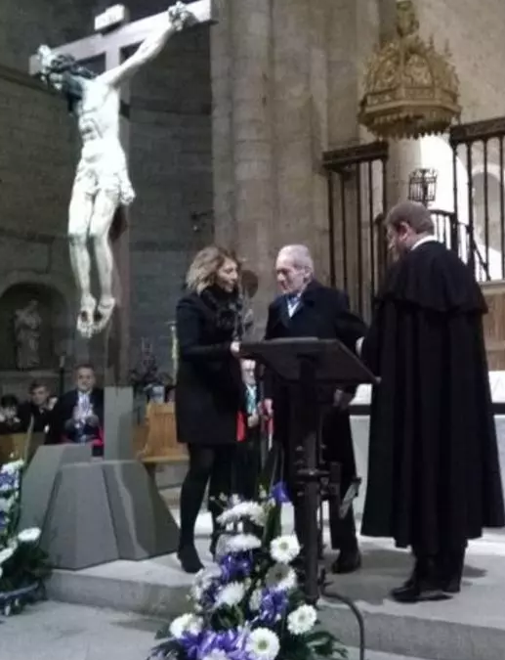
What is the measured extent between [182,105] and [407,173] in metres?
8.40

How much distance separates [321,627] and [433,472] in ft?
2.42

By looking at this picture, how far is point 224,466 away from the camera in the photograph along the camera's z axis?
446 cm

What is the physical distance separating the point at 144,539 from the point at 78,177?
2119 millimetres

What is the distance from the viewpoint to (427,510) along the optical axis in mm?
3508

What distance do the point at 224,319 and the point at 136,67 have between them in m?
1.96

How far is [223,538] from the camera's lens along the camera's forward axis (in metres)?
3.23

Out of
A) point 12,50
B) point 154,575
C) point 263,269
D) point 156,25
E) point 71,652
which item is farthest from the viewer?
point 12,50

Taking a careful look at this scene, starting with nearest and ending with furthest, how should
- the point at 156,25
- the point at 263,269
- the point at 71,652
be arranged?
the point at 71,652 < the point at 156,25 < the point at 263,269

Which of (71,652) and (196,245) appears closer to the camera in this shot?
(71,652)

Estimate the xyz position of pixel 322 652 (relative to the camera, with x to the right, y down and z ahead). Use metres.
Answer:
(0.24, 1.09, 3.13)

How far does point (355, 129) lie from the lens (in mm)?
9541

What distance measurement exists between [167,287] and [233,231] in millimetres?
7016

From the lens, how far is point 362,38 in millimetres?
9802

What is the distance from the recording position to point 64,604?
4.53 m

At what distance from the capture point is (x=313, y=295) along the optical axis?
412 centimetres

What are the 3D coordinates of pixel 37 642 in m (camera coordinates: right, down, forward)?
(-0.90, 1.30, 3.88)

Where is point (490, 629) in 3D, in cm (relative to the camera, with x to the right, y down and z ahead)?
(83, 104, 321)

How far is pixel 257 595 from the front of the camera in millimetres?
3017

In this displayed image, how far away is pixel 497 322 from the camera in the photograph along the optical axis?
7.81 meters

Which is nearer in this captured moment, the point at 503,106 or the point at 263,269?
the point at 263,269

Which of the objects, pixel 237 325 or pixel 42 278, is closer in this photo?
pixel 237 325

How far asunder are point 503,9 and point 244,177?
8.20 m
